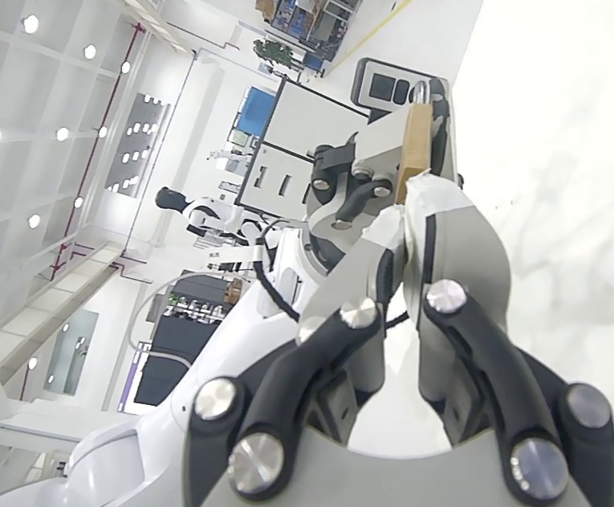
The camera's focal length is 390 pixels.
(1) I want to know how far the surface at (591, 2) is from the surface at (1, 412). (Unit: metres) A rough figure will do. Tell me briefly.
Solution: About 5.3 m.
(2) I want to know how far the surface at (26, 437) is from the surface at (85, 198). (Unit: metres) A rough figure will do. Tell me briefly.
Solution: About 3.2 m.
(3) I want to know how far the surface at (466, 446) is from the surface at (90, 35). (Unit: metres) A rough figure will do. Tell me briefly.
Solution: About 6.2 m.
